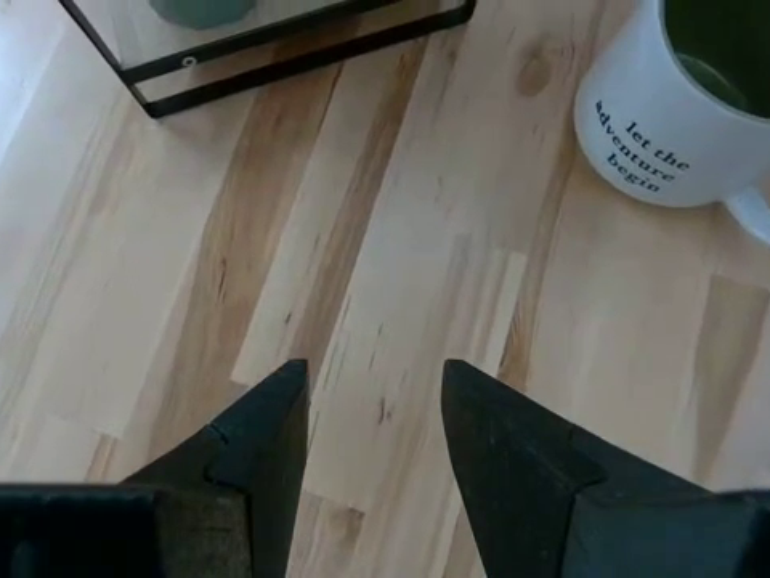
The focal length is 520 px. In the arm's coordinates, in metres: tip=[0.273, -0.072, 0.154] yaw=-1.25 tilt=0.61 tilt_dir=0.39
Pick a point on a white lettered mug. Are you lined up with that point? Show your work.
White lettered mug: pixel (693, 97)
Going straight down, the gripper lands at: (372, 411)
Error right in the image ≈ 0.129 m
Error up in the image ≈ 0.117 m
Image right, in the arm's axes = (cos(yaw), sin(yaw)) = (cos(-1.25), sin(-1.25)) = (0.315, -0.949)
Image up, in the arm's axes = (-sin(yaw), cos(yaw)) = (0.949, 0.315)
Move = error right · image right + error up · image up = 0.129 · (0.315, -0.949) + 0.117 · (0.949, 0.315) = (0.152, -0.086) m
New position = tip + move = (0.273, -0.072) + (0.152, -0.086) = (0.425, -0.158) m
Length of the move = √(0.152² + (-0.086)²) = 0.175 m
Lined up (within 0.02 m)? 0.175 ≥ 0.02, so no
